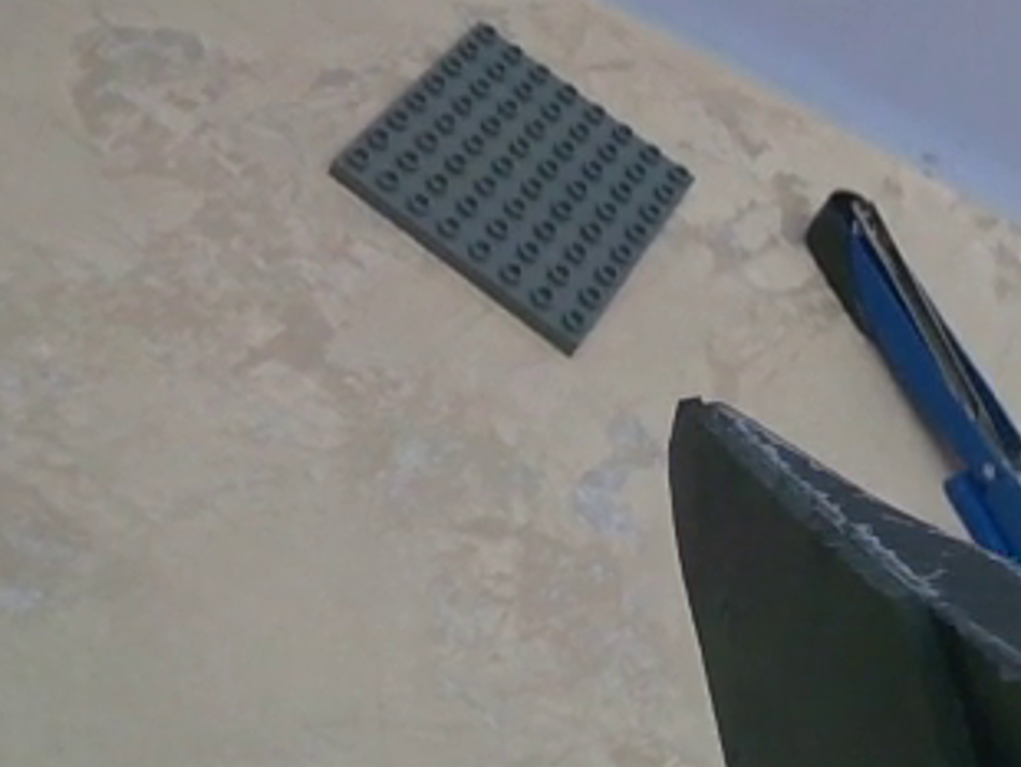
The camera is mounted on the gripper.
**Question:** Looking at the picture, what's the actual width of the grey studded plate? Report lengths in centimeters.
**Answer:** Something like 12.4 cm.

